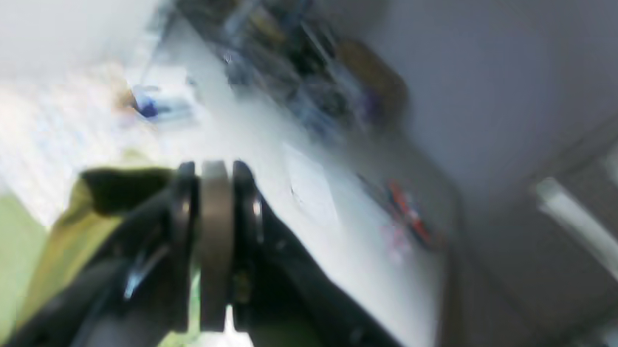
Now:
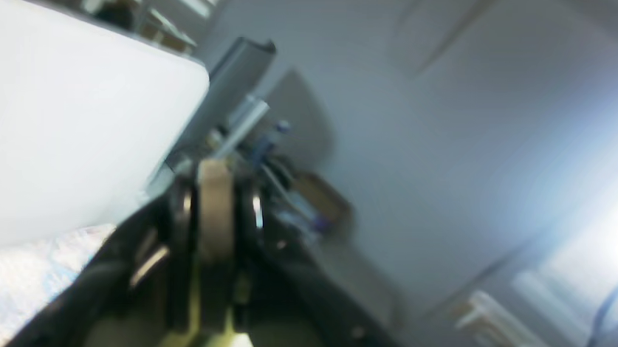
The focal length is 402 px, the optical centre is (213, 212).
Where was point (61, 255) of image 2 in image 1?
[51, 97]
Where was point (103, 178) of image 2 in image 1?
out of view
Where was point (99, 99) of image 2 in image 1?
out of view
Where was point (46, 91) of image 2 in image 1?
out of view
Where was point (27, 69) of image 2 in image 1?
out of view
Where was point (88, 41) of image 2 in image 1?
out of view
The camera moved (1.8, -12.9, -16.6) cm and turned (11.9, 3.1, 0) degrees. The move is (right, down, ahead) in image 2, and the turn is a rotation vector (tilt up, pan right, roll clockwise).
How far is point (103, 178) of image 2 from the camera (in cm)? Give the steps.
Match in image 1: out of view, so can't triangulate
Estimated depth ≈ 78.4 cm
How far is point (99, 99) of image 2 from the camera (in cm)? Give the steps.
Match in image 1: out of view, so can't triangulate
Estimated depth ≈ 61.5 cm
